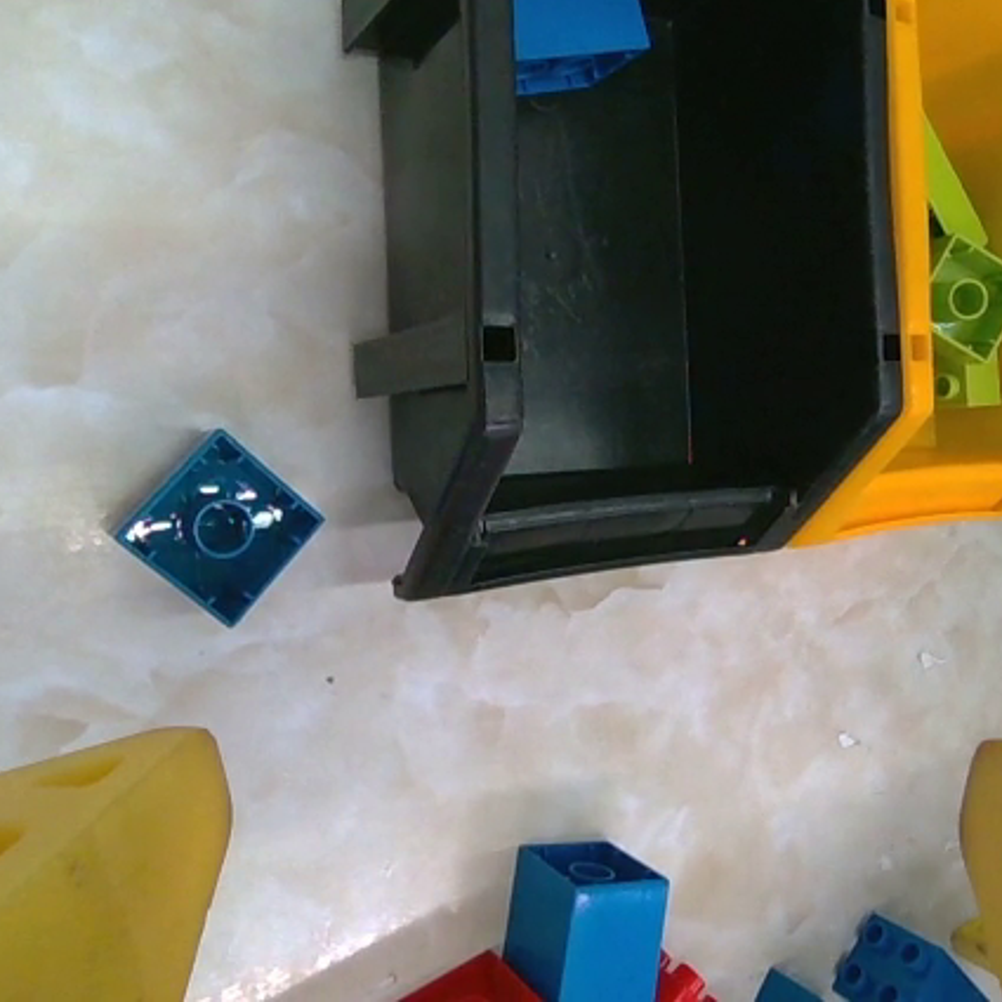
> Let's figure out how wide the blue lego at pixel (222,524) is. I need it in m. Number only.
0.031
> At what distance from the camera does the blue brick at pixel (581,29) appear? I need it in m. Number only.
0.242
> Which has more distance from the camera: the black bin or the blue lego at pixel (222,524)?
black bin
